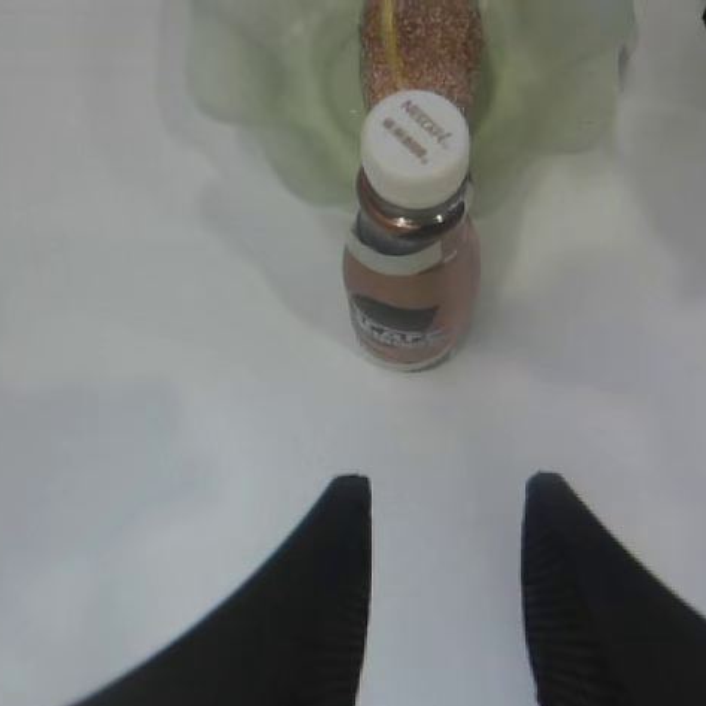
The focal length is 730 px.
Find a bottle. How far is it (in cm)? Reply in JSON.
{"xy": [411, 257], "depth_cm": 25.5}
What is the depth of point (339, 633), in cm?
9.0
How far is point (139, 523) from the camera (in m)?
0.338
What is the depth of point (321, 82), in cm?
41.2
